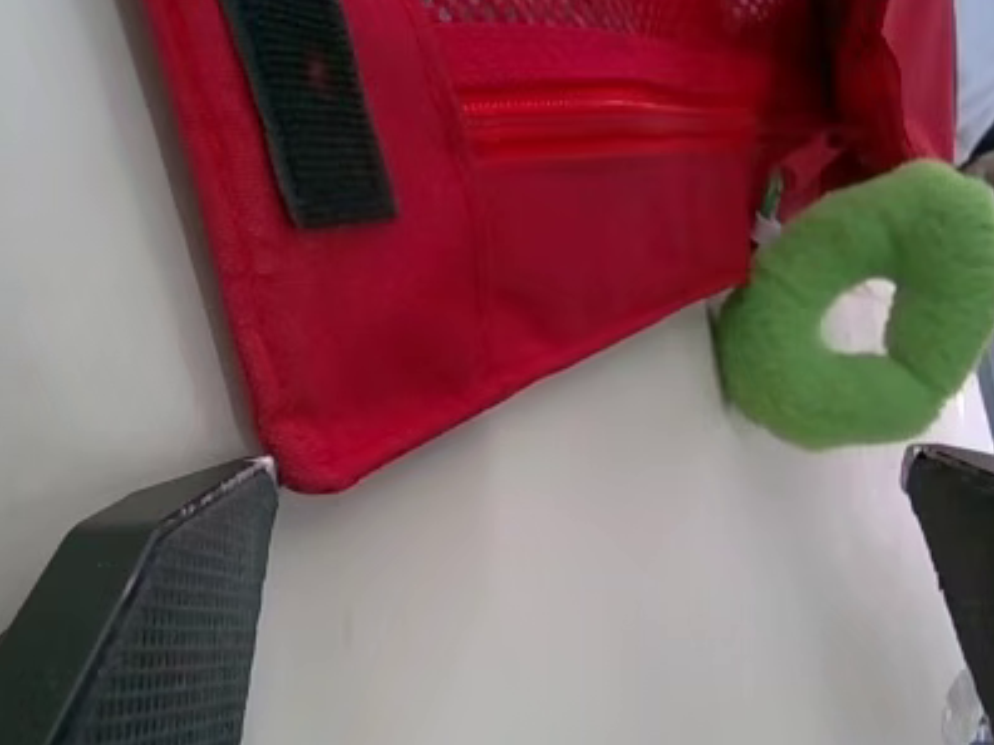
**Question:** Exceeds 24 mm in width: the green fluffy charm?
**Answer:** Yes.

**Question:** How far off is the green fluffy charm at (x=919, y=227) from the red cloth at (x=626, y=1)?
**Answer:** Approximately 95 mm.

